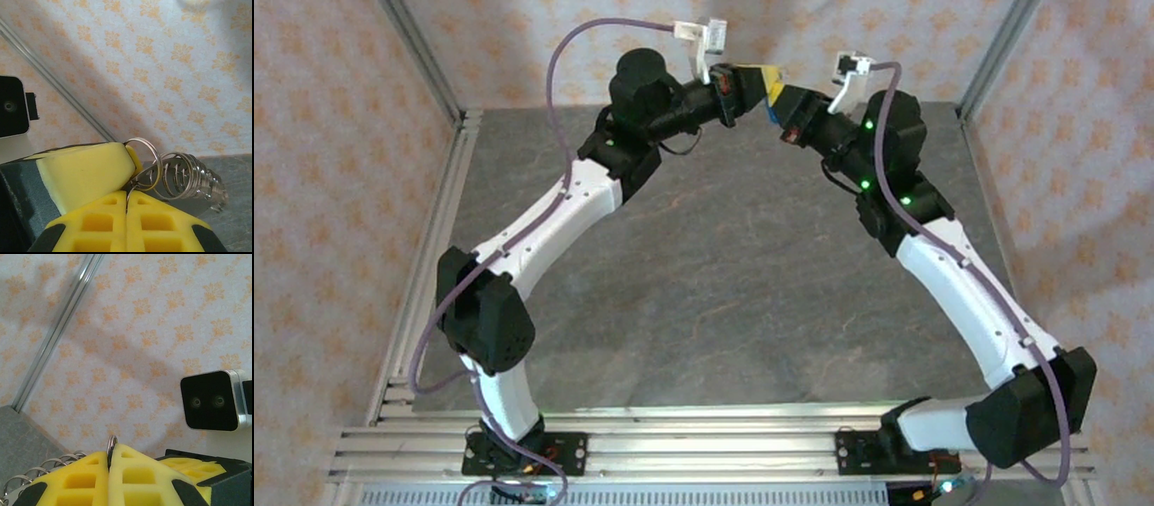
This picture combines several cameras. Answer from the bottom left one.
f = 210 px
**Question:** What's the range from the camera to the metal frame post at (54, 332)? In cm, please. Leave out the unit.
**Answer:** 65.7

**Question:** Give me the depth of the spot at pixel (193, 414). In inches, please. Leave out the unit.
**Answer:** 6.4

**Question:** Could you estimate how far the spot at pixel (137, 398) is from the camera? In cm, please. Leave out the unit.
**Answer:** 64.6

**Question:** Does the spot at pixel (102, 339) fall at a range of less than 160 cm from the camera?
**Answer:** Yes

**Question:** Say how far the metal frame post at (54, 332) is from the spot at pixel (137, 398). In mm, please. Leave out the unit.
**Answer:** 340

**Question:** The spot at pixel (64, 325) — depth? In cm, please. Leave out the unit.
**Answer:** 65.6

